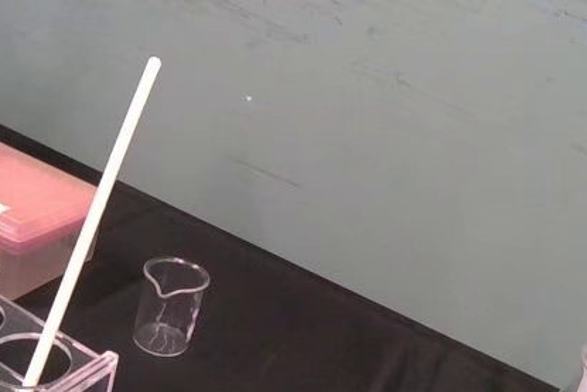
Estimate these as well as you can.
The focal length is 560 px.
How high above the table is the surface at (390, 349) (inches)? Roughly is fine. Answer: About 0 inches
